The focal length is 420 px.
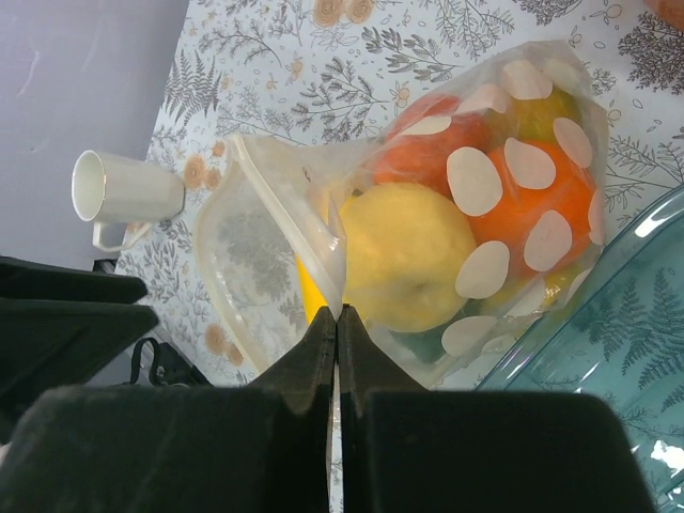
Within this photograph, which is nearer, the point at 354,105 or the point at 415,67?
the point at 415,67

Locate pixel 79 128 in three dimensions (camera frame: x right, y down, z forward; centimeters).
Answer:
(-36.4, -18.3, 57.5)

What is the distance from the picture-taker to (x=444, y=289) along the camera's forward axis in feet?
0.59

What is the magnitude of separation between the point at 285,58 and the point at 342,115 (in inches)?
4.28

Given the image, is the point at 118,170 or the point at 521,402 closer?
the point at 521,402

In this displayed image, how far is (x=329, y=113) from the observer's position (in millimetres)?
429

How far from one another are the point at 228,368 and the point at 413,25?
429mm

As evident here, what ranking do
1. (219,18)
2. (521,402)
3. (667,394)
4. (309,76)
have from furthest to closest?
(219,18) > (309,76) > (667,394) > (521,402)

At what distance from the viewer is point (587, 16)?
0.30 metres

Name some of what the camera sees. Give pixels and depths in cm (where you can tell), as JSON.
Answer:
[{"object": "white mug", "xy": [121, 191], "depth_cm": 48.2}, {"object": "whitish zipper", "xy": [286, 229]}]

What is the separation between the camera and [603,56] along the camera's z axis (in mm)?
294

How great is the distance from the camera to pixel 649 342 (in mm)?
281

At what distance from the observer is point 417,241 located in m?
0.17

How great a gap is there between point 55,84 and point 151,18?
6.09 inches

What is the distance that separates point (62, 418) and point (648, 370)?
344mm

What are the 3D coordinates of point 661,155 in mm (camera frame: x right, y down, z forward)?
(212, -70, 276)

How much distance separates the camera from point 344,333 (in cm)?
11.3

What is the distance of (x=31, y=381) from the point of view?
20.3 cm
